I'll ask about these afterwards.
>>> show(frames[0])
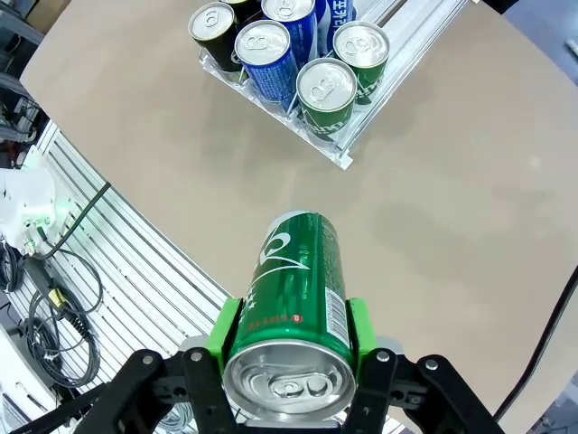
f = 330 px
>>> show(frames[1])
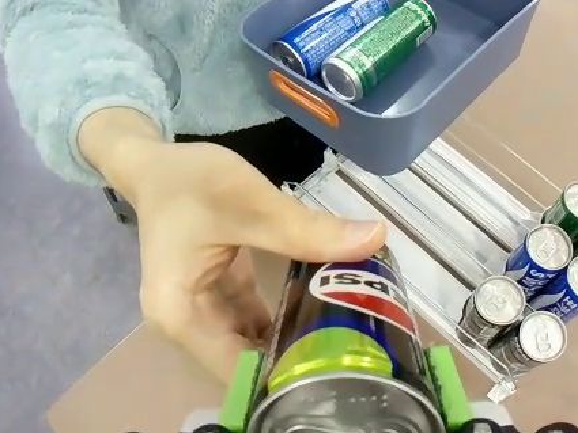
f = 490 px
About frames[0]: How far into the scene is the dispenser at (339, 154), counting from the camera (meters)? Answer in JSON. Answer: {"value_m": 0.385}
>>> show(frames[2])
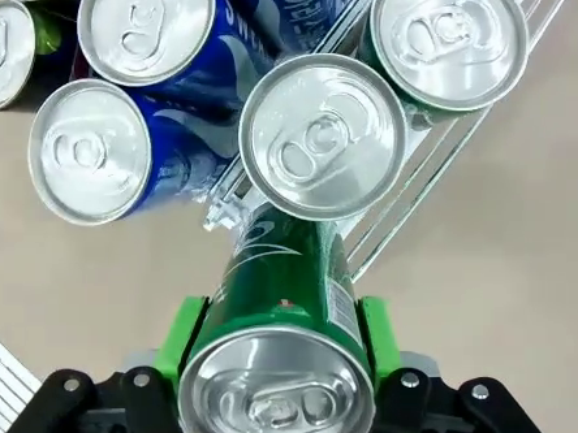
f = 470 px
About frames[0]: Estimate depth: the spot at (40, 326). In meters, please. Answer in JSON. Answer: {"value_m": 0.595}
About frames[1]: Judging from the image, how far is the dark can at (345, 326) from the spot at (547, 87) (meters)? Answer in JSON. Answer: {"value_m": 0.751}
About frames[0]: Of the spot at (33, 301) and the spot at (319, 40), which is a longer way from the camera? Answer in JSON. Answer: {"value": "spot at (33, 301)"}
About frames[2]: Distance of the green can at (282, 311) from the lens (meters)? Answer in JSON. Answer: {"value_m": 0.109}
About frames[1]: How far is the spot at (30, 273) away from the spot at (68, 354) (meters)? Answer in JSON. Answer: {"value_m": 0.362}
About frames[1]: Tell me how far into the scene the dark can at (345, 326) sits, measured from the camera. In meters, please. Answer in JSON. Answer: {"value_m": 0.125}
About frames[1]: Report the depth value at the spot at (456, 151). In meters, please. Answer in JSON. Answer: {"value_m": 0.666}
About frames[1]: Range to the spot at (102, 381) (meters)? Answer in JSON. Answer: {"value_m": 0.573}
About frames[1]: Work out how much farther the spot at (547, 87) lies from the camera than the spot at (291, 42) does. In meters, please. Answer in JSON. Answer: {"value_m": 0.273}
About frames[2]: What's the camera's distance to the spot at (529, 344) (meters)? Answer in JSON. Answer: {"value_m": 0.287}
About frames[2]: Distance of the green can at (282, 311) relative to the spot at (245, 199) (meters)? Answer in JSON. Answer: {"value_m": 0.181}
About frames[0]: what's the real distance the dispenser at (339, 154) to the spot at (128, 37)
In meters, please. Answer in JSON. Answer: {"value_m": 0.409}
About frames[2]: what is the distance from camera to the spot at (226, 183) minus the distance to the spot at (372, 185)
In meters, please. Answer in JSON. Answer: {"value_m": 0.142}
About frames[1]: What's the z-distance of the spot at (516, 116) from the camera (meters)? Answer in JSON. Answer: {"value_m": 0.687}
